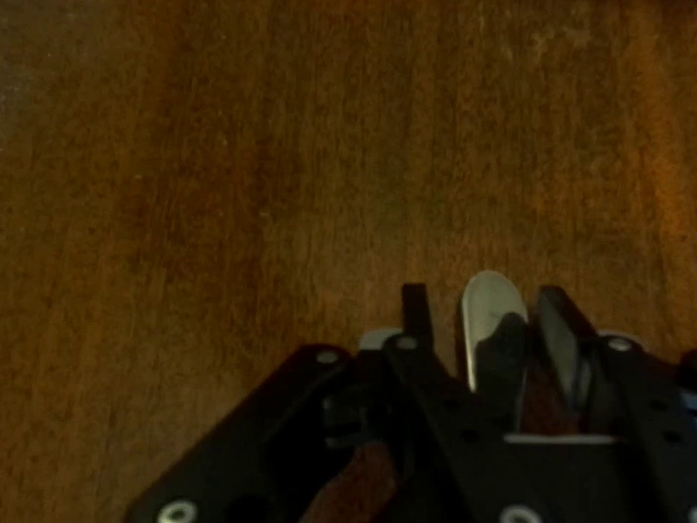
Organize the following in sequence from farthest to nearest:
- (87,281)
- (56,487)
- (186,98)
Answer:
(186,98) > (87,281) > (56,487)

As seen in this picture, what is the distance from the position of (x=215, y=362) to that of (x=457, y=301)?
0.267 ft

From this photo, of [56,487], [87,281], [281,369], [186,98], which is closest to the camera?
[281,369]

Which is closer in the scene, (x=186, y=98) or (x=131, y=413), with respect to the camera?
(x=131, y=413)

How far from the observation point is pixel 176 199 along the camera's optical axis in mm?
195

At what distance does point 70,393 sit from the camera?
17.3cm

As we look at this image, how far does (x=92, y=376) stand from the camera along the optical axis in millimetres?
174

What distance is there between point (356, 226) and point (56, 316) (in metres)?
0.103

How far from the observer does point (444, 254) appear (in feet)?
0.603

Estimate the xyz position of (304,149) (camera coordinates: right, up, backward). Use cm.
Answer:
(-1.6, 4.2, -20.0)

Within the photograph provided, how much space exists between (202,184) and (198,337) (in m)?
0.056

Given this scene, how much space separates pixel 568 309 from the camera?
14.6cm

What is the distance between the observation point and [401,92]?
0.681 feet

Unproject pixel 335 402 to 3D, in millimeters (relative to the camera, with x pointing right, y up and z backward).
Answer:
(-3, -30, -113)

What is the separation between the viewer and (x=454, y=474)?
0.076 metres

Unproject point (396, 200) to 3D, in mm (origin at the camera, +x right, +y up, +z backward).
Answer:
(18, 22, -192)

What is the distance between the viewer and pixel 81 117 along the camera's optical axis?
208 millimetres

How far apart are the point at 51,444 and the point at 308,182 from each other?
0.116m

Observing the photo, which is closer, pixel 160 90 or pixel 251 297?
pixel 251 297

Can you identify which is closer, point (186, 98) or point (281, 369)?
point (281, 369)

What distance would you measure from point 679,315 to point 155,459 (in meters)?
0.175

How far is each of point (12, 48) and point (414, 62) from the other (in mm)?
159

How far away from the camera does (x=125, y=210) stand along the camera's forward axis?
19.4 centimetres
